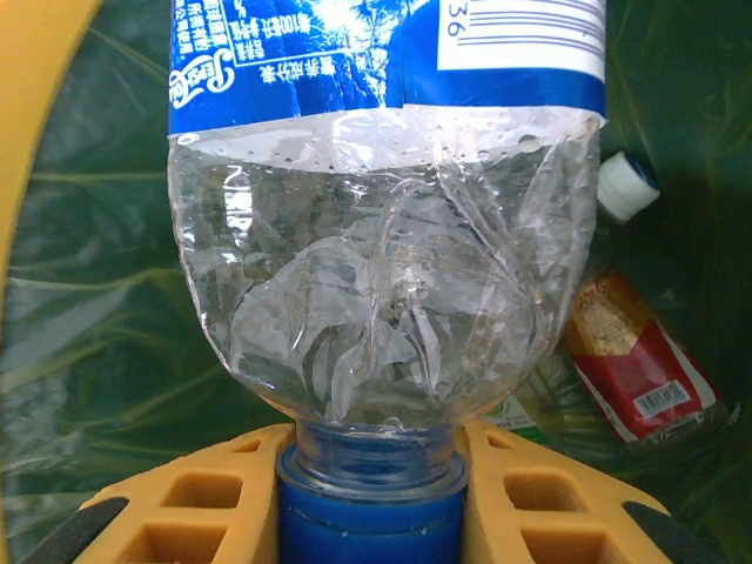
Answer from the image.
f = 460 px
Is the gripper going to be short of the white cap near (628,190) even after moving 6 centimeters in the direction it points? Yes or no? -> Yes
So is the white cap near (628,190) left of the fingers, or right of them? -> Right
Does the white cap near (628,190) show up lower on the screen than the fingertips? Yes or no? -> No
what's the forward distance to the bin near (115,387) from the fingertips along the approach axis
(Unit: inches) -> 1.0 inches
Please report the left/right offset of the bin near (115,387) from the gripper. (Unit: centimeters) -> Left by 6.9 centimeters
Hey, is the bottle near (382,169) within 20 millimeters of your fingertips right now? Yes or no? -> No
